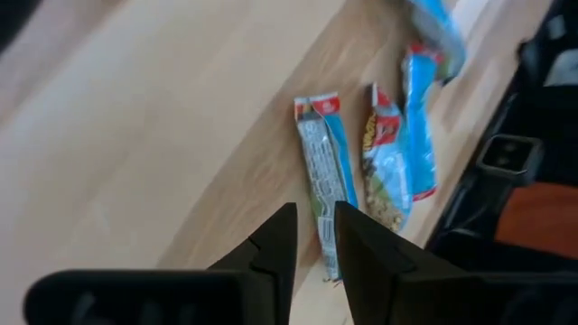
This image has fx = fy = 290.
Looking at this photo, would you say point [326, 107] is nearer to the camera than point [328, 279]? -> Yes.
Measure how far point [328, 279] and point [326, 107] are from each other. (in centimetres) -> 14.2
Quick one: depth of point [423, 43], in centimetres? -> 23.8
Let me know the depth of point [338, 22]. (in centimetres) -> 20.5
Work out how far point [69, 50] is from the camera's viewpoint. (in centimetres) -> 13.0
Let me know the depth of point [4, 185]. (in centimetres) -> 12.5
What distance is there between point [118, 65] and point [69, 50], in centimetres? -> 1.9
